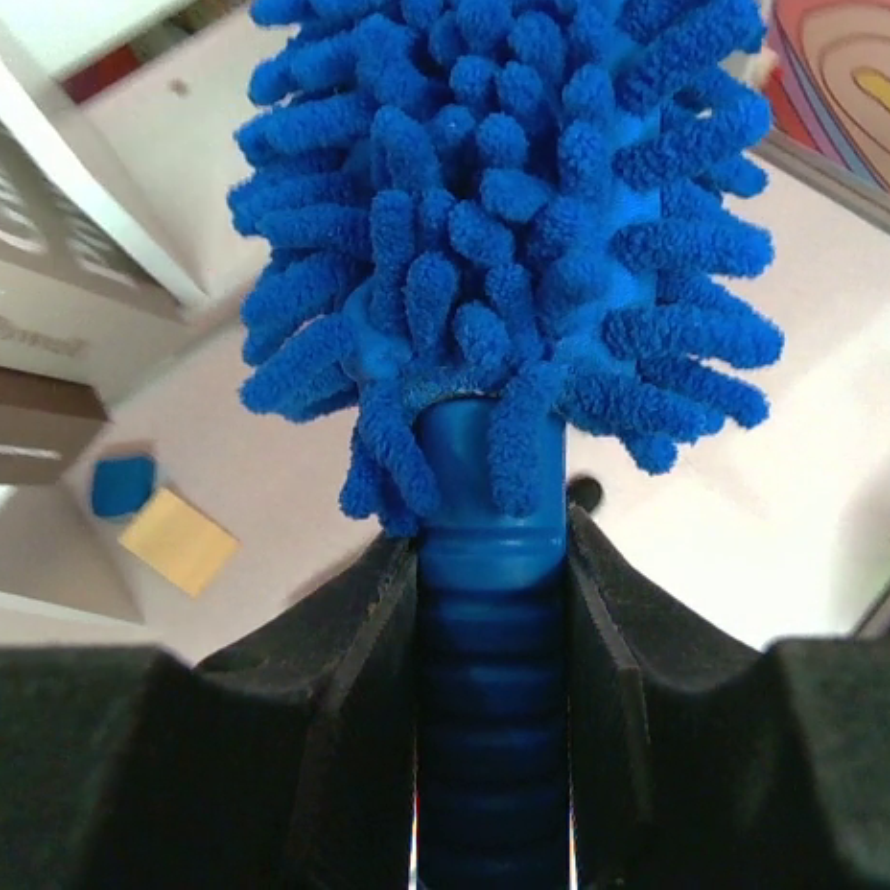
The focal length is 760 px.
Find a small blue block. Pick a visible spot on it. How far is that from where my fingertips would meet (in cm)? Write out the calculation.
Where the fingertips would meet: at (492, 519), depth ≈ 14.9 cm
Small blue block: at (123, 482), depth ≈ 56.7 cm
Forward = object depth − fingertip depth = 56.7 − 14.9 = 41.8 cm
Right of the fingertips ≈ -28.4 cm
Down from the fingertips ≈ 2.3 cm
Straight-line distance = √(forward² + right² + down²) = √(41.8² + (-28.4)² + 2.3²) = 50.6 cm
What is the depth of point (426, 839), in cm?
11.2
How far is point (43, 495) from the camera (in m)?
0.540
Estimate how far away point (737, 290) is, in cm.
59.6
